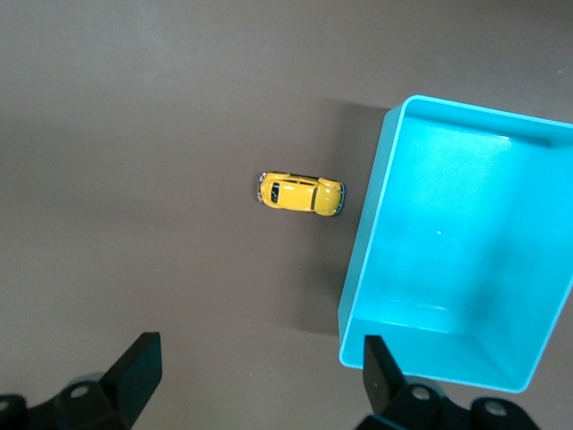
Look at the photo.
Q: The yellow beetle car's position minus the fingertip position, in camera axes x right, y down, z forward, units of centimetres: what is it?
A: (0.2, -9.2, 26.2)
